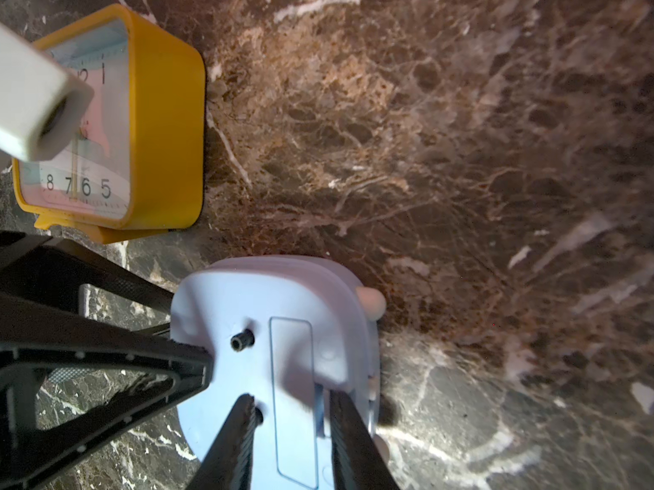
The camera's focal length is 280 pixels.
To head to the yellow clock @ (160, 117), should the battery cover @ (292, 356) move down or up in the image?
up

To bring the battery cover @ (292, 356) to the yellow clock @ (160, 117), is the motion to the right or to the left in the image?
left

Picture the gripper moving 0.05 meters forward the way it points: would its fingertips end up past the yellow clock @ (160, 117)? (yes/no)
no

